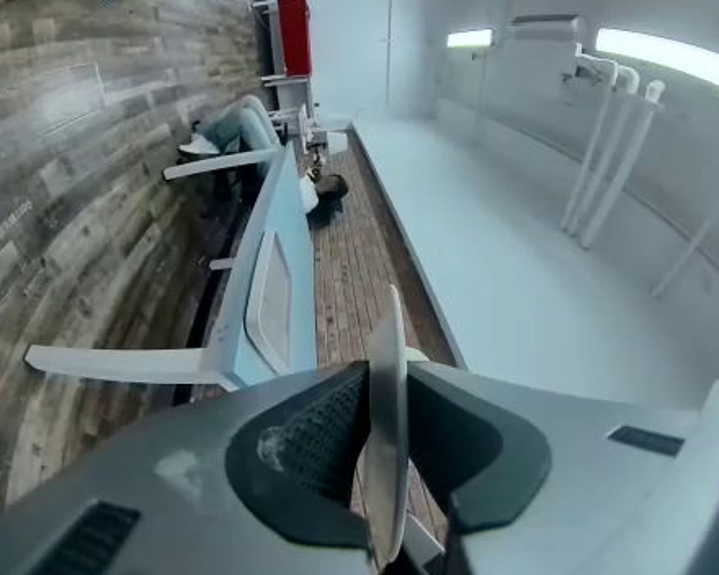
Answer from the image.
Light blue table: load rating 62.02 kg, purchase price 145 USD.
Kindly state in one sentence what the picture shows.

The picture shows a gripper holding a thin, pale disc-like object near a light blue table, with a seated person partly visible in the background.

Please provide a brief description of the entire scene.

A gripper with dark pads holds a thin, pale, plate-like object in a room that appears turned on its side. A light blue table with white legs stands on a wood-look floor, and a person in teal trousers and white shoes is partly visible beyond it. A brick-patterned wall, a pale surface with white pipes and bright lights are also in view.

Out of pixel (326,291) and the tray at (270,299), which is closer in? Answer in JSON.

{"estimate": "tray at (270,299)"}

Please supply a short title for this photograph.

Gripper Holding a Plate-Like Object

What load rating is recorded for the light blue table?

The recorded load rating is 62.02 kg.

